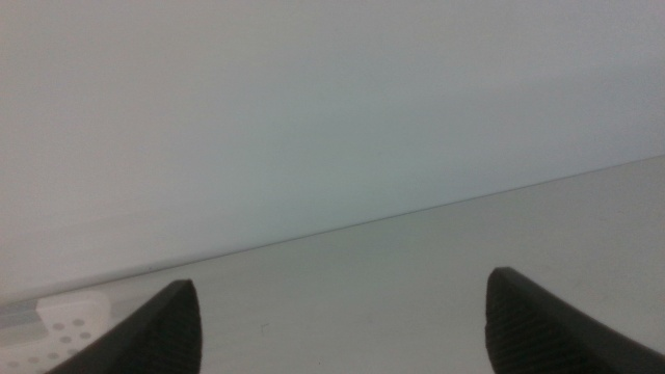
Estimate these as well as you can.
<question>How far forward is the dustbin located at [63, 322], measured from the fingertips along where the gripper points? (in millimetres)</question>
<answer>272 mm</answer>
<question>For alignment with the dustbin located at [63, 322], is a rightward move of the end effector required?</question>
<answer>no</answer>
